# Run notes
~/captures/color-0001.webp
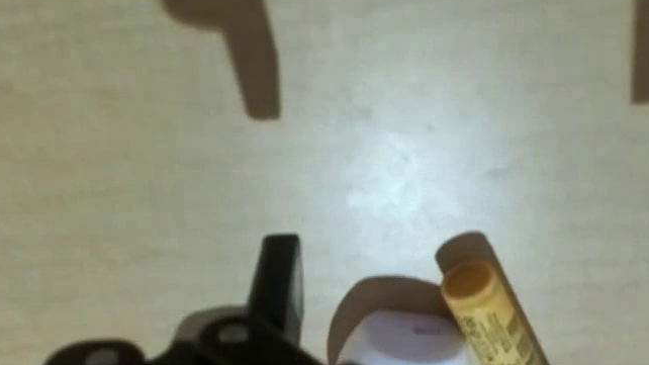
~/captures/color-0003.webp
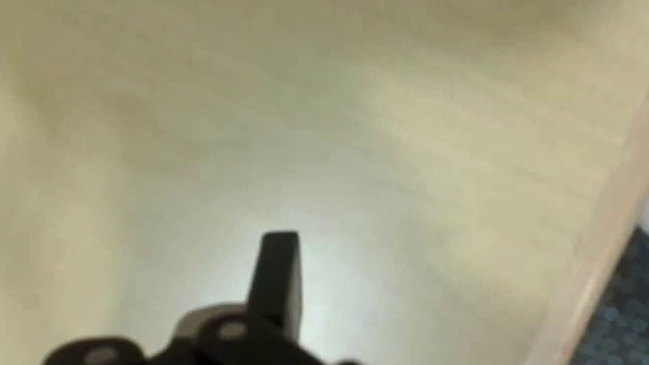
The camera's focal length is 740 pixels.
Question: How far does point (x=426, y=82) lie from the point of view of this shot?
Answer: 328 mm.

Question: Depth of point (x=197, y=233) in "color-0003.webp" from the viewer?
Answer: 368 mm.

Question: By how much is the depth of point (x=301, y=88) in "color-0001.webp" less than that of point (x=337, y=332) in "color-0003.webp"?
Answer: 189 mm.

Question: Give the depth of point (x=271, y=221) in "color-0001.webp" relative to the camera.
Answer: 199 mm.

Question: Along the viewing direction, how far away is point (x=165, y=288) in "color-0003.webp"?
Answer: 379 mm.

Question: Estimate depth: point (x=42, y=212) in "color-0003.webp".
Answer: 380 mm.

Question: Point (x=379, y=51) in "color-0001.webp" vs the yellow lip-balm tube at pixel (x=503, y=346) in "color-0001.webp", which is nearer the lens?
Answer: Point (x=379, y=51) in "color-0001.webp".

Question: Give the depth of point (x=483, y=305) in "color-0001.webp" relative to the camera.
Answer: 196 mm.

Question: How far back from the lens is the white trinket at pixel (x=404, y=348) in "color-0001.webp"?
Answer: 204 mm.

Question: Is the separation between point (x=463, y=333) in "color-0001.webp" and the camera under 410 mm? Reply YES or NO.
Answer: YES.

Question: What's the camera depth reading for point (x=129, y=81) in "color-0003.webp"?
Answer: 353 mm.

